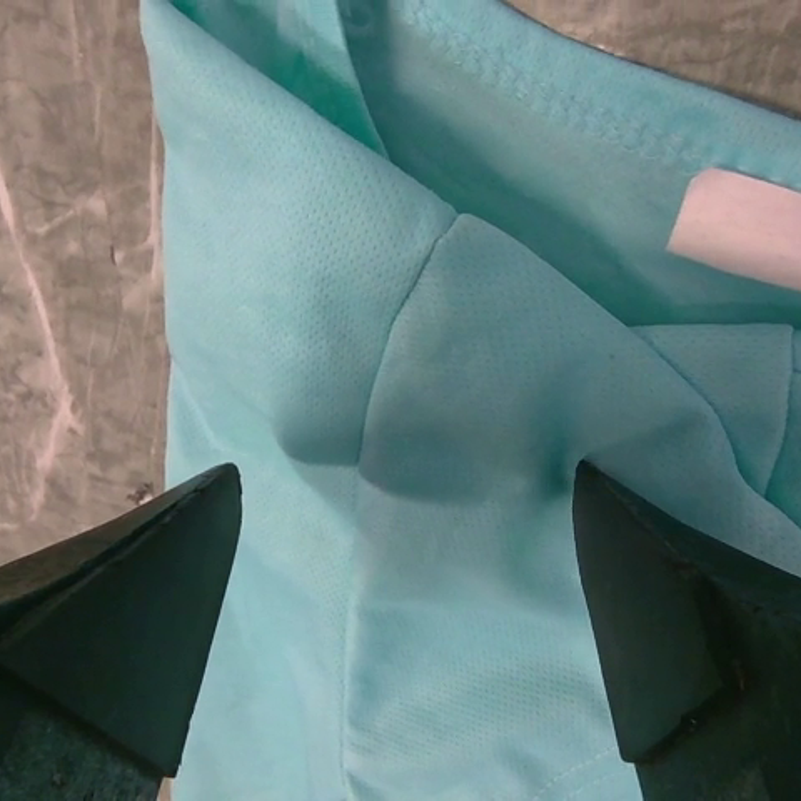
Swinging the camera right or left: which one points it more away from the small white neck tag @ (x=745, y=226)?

left

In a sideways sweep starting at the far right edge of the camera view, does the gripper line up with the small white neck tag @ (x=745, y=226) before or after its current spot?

before

